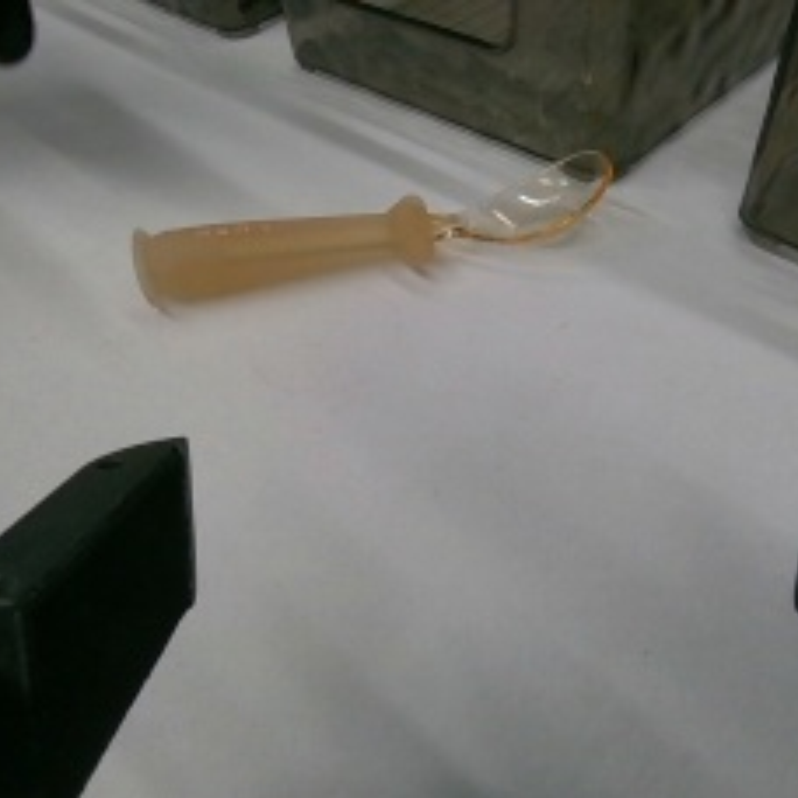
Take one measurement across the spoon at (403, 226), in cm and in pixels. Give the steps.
Actual size: about 13.2 cm
Edge pixels: (138, 275), (602, 190)
Size in the image = sqrt((602 - 138)^2 + (275 - 190)^2) = 472 px
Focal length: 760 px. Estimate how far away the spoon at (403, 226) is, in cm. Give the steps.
Distance = focal length * actual size / size in the image = 760 * 13.2 / 472 = 21.3 cm
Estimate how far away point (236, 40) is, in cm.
31.9
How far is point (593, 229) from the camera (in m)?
0.211
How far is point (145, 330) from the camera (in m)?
0.204
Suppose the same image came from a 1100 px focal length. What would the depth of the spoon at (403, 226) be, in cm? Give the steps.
Distance = focal length * actual size / size in the image = 1100 * 13.2 / 472 = 30.8 cm
